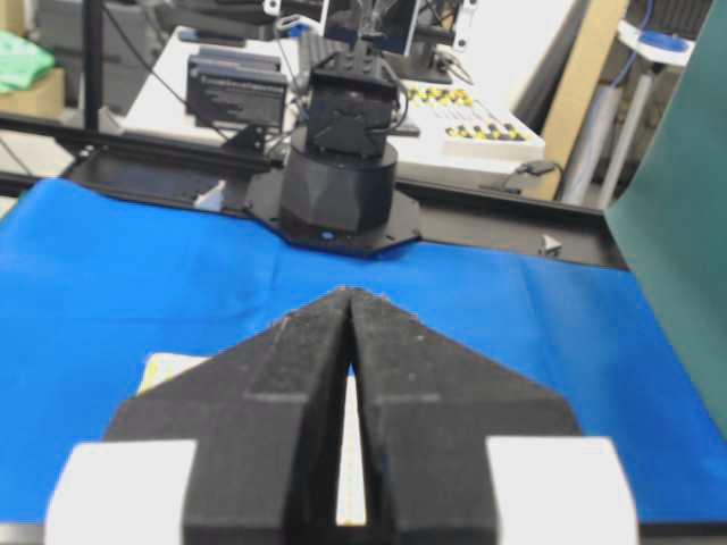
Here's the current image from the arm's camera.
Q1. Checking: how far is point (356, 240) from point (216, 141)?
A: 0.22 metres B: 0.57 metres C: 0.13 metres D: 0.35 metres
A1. D

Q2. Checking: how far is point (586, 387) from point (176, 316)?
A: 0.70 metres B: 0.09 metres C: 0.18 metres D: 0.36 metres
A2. D

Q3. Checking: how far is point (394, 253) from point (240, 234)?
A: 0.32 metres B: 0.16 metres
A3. B

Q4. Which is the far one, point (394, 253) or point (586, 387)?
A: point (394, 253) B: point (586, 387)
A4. A

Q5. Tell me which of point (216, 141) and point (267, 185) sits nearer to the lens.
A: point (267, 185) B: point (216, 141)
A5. A

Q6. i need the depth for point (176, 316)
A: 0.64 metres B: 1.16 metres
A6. A

